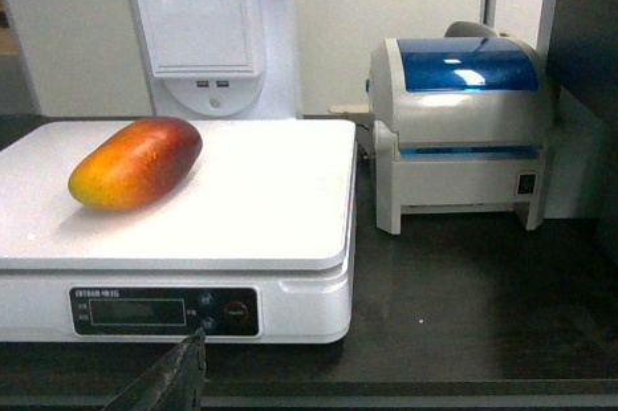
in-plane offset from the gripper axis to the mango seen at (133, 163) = 18 cm to the left; 9 cm down
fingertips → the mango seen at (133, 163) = 35 cm
